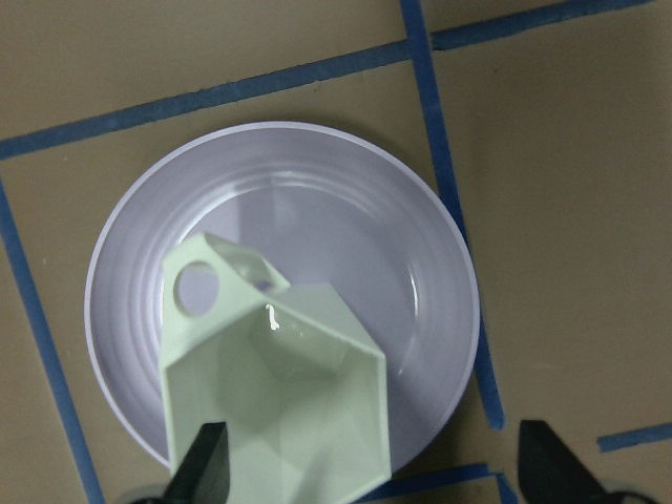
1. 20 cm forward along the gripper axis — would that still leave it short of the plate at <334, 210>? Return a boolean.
False
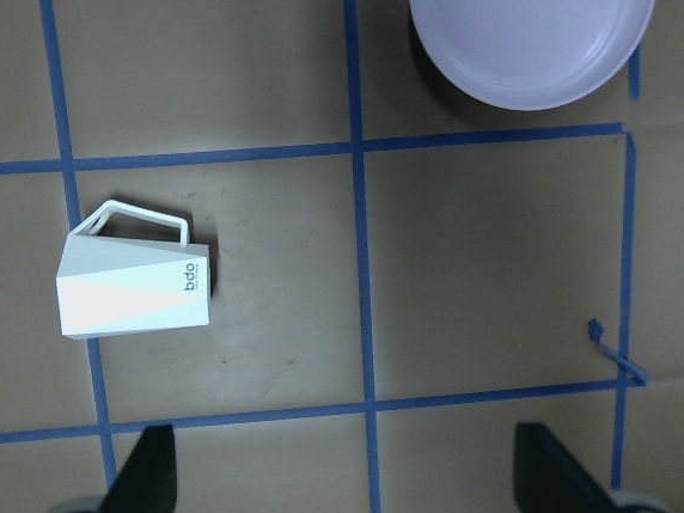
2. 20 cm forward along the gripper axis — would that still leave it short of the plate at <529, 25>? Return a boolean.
True
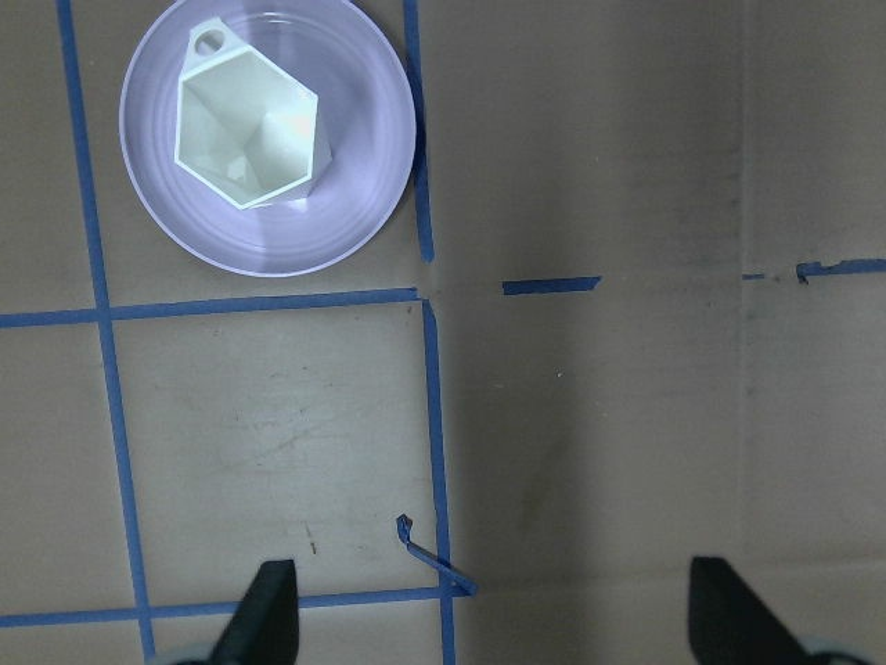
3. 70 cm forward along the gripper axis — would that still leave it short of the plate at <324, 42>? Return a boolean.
False
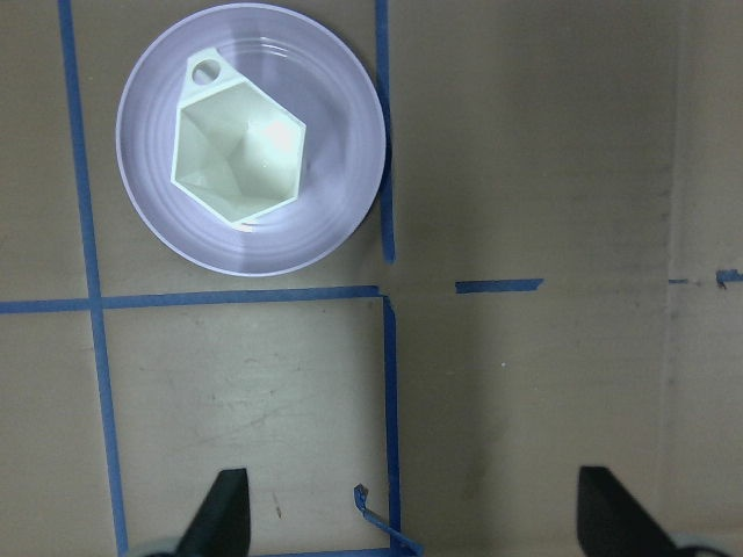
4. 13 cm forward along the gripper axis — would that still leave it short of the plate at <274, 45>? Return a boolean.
True
